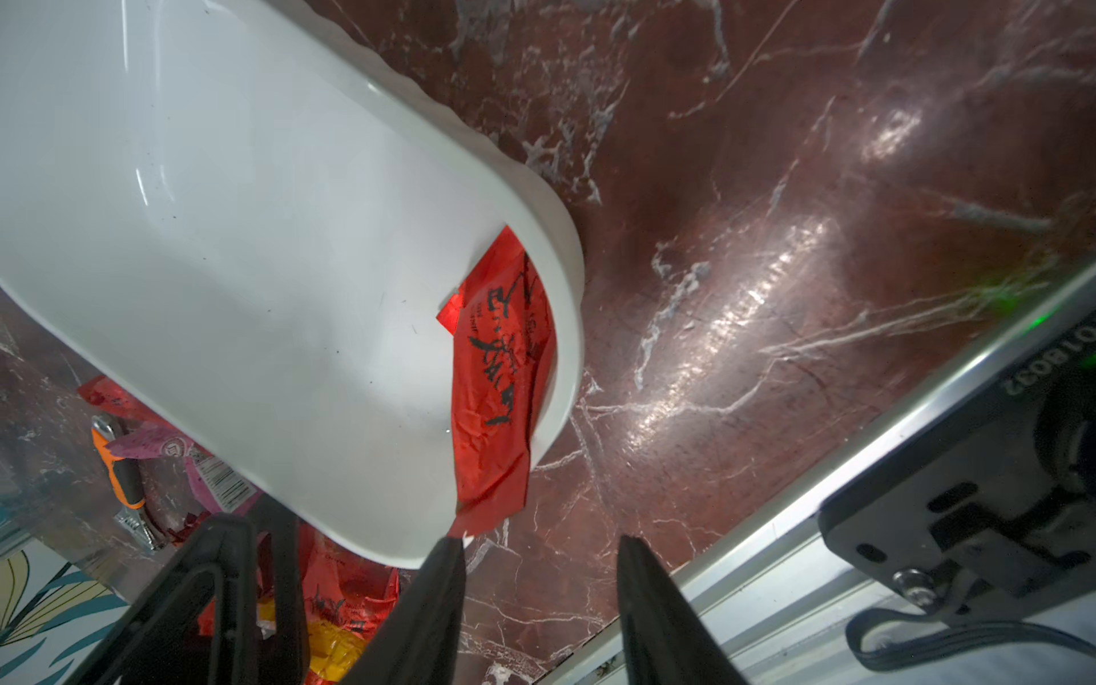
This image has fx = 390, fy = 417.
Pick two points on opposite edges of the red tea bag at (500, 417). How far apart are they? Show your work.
Real size ~ 9.5 cm
Opposite edges: (492, 244), (506, 517)
Apparent size = sqrt((506 - 492)**2 + (517 - 244)**2) = 273 px
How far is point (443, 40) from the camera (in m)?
0.134
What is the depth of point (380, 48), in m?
0.141
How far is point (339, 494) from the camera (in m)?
0.173
